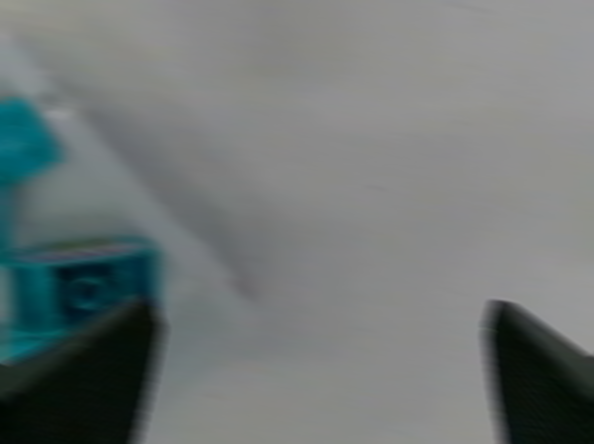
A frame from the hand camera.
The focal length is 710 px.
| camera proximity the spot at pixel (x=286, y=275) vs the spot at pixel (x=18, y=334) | the spot at pixel (x=18, y=334) |
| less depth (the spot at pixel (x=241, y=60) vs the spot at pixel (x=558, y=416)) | the spot at pixel (x=558, y=416) |
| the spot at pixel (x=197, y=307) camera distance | 37.1 cm |
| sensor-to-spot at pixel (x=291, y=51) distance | 36.5 cm |
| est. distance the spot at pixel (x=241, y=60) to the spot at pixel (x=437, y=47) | 11.4 cm |
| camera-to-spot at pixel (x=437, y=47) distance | 39.3 cm |
